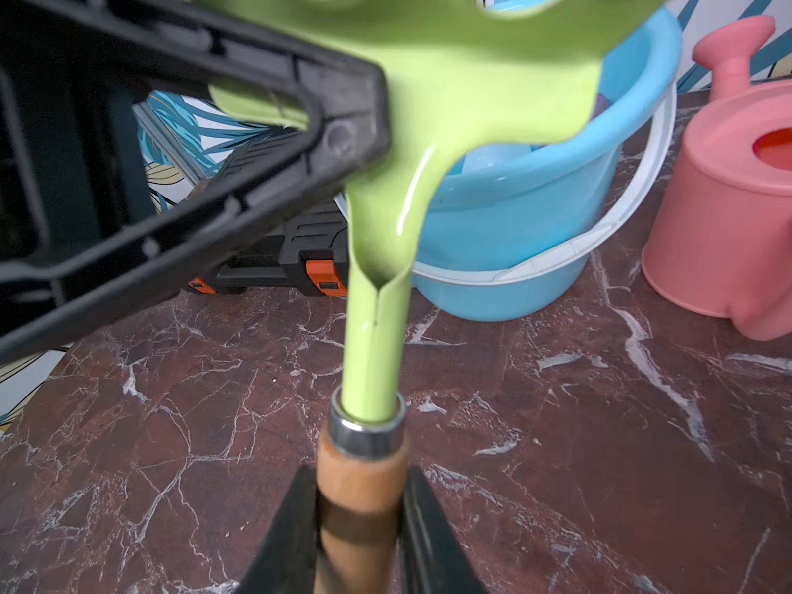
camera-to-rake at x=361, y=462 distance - 2.8 in.
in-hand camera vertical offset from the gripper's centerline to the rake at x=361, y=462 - Up 1.0 in.
